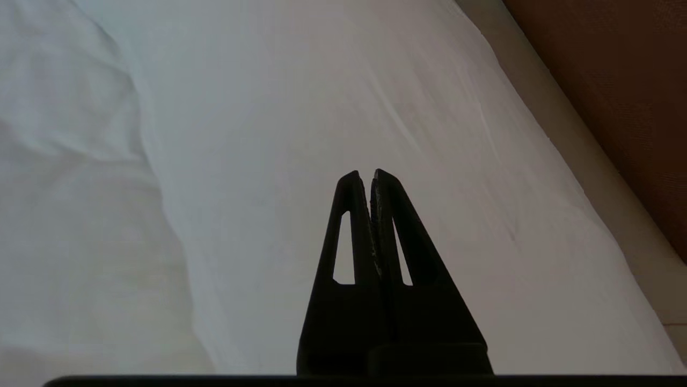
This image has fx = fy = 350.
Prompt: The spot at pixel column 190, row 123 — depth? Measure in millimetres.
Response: Maybe 266 millimetres.

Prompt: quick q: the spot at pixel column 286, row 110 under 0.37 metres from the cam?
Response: Yes

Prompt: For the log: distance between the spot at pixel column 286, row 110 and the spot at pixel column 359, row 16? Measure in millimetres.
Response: They're about 113 millimetres apart.

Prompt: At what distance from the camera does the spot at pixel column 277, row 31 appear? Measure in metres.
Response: Roughly 0.264 metres from the viewpoint.

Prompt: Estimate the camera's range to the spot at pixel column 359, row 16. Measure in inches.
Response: I'd say 11.3 inches.

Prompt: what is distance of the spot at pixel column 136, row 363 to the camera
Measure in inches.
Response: The spot at pixel column 136, row 363 sits about 11.4 inches away.

